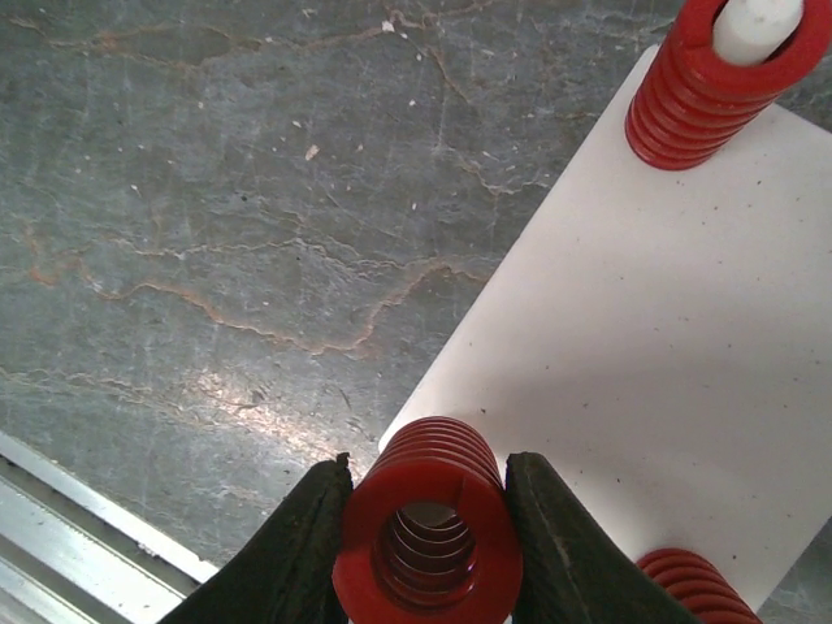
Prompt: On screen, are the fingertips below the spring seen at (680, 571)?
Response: No.

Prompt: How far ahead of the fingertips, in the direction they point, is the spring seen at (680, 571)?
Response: 0.9 in or so.

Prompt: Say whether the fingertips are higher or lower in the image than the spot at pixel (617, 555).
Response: The fingertips are higher in the image.

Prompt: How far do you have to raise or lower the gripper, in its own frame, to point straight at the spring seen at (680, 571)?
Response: Shift 2.2 in down.

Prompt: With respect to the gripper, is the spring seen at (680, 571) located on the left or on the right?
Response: I'd say right.

